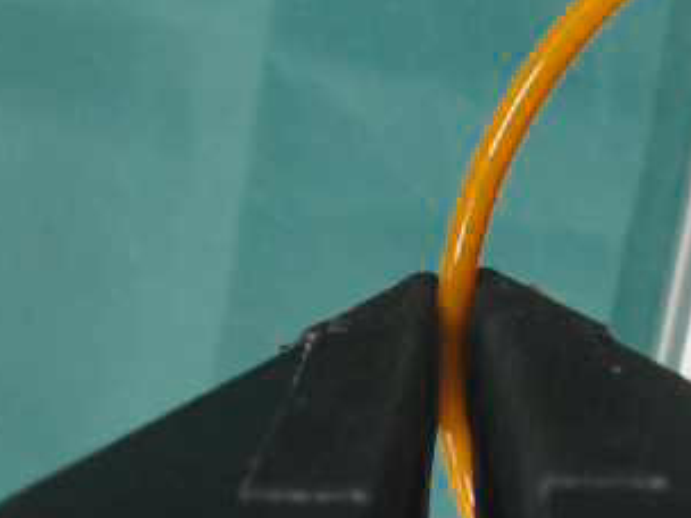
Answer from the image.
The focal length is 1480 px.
What's the camera depth reading for the spot at pixel column 667, row 241?
A: 11 inches B: 18 inches
A: 11 inches
How distant is the spot at pixel column 298, row 46 from the spot at pixel column 44, row 119?
A: 2 inches B: 4 inches
A: 2 inches
Distance, the spot at pixel column 667, row 241 to the spot at pixel column 28, row 135?
A: 15 inches B: 5 inches C: 9 inches
B: 5 inches
Work out how far the spot at pixel column 85, row 416 is from the spot at pixel column 101, row 489.
A: 9 inches B: 19 inches
A: 9 inches
